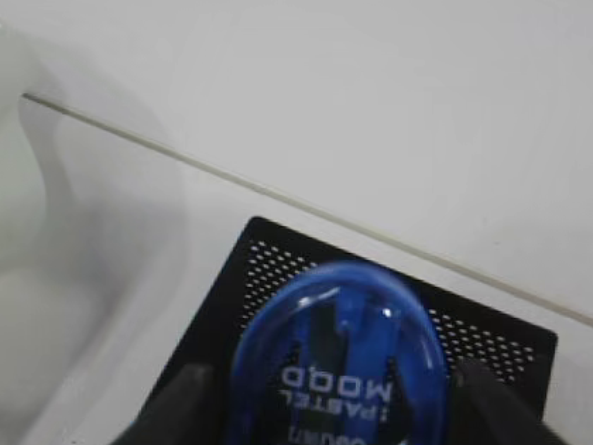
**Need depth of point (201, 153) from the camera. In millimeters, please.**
308

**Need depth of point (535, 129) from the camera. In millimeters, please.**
339

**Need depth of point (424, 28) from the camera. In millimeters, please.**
376

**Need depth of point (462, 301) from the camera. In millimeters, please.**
151

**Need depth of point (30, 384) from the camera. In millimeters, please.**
237

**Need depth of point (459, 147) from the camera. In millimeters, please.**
327

